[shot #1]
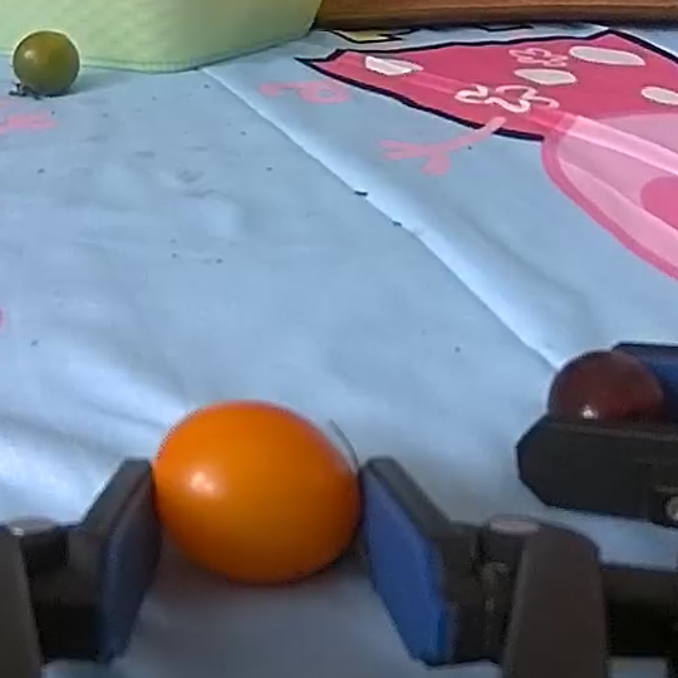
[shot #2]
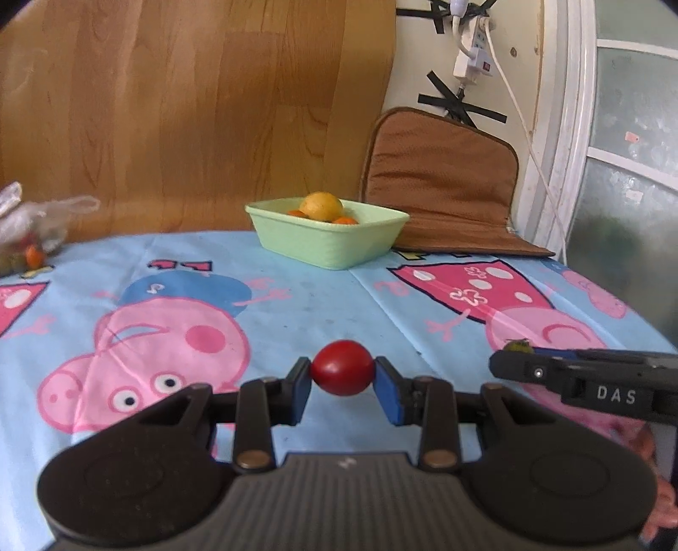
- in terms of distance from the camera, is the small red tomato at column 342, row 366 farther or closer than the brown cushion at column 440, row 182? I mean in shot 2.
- Closer.
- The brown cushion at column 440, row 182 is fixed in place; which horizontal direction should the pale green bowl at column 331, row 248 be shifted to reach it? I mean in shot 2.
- Right.
